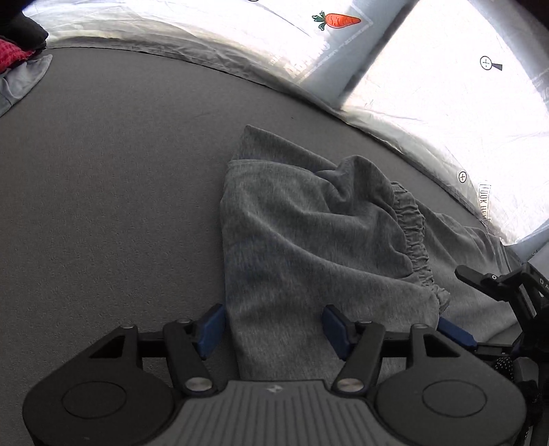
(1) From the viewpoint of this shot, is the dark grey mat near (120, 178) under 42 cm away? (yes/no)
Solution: yes
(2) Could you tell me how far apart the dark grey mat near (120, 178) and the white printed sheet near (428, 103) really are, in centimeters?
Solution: approx. 48.8 cm
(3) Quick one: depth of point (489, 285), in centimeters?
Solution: approx. 14.7 cm
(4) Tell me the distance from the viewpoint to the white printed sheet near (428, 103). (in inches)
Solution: approx. 13.6 in
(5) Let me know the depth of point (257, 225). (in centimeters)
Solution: approx. 16.0 cm
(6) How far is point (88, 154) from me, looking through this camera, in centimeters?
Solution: approx. 18.0 cm
